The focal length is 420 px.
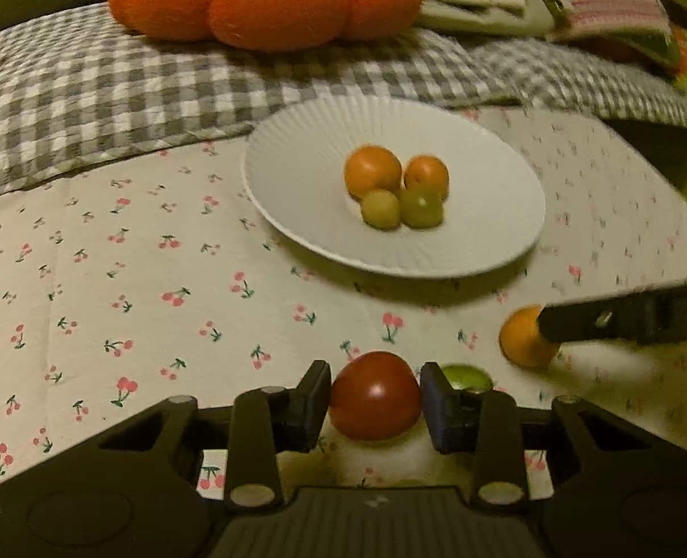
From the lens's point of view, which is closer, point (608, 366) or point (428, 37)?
point (608, 366)

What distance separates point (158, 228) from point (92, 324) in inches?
3.35

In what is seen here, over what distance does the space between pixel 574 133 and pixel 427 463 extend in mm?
424

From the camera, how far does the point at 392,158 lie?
29.2 centimetres

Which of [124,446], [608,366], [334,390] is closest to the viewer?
[124,446]

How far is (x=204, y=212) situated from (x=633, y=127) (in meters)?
0.70

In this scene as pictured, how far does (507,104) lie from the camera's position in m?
0.42

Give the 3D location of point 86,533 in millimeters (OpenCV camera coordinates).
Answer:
(-39, 38, 46)

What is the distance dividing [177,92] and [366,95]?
17.8 centimetres

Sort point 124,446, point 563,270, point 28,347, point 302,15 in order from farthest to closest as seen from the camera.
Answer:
1. point 302,15
2. point 563,270
3. point 28,347
4. point 124,446

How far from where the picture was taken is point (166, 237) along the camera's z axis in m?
0.27

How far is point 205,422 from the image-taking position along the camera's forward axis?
3.84 inches

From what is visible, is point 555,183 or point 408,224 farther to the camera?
point 555,183

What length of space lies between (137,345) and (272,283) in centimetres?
8.9

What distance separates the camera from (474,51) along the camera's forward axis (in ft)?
1.88

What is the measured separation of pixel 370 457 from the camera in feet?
0.61

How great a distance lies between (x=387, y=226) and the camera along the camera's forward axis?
11.01 inches

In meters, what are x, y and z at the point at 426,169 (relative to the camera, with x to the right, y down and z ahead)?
(0.059, -0.079, 0.293)

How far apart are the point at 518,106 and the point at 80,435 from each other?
503mm

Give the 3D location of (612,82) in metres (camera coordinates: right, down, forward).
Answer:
(0.428, -0.318, 0.525)

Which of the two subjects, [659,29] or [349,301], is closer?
[349,301]

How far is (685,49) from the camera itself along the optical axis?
1.856 ft

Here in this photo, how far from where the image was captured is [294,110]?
12.65 inches
